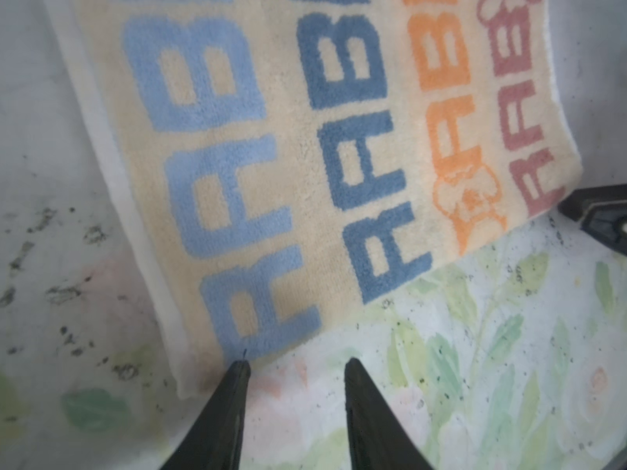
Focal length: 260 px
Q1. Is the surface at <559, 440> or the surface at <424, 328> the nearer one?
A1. The surface at <424, 328>.

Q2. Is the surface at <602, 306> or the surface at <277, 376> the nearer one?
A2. The surface at <277, 376>.

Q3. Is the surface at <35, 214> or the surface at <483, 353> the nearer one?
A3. The surface at <35, 214>.

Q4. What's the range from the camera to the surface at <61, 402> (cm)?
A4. 8.3 centimetres.

